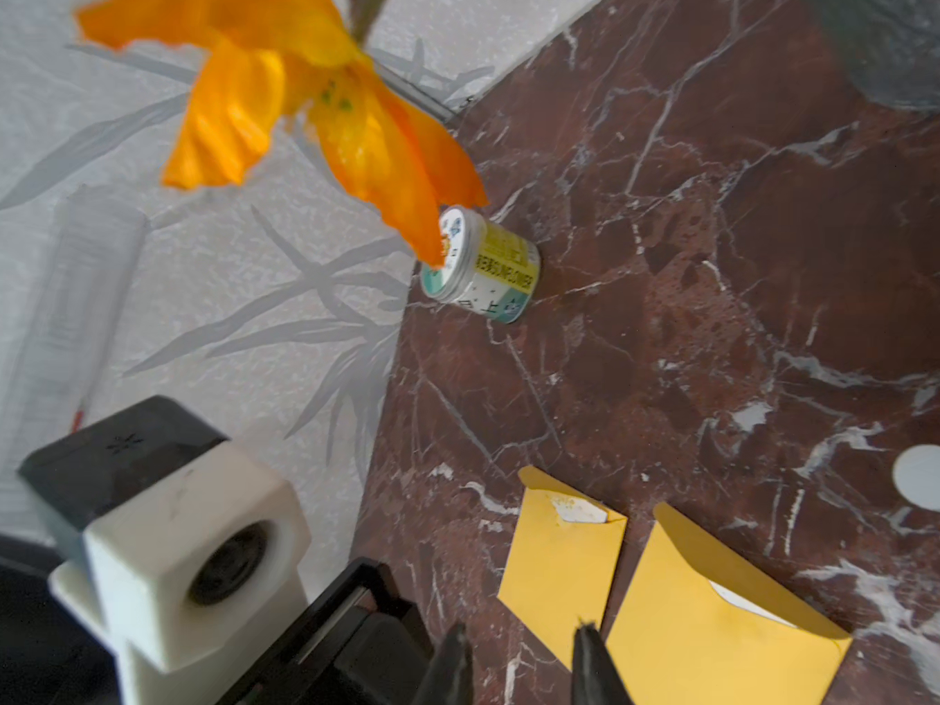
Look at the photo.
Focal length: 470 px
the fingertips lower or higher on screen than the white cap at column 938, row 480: lower
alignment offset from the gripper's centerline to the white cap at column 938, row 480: right: 6.4 inches / down: 1.0 inches
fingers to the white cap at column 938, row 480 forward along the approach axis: 3.3 inches
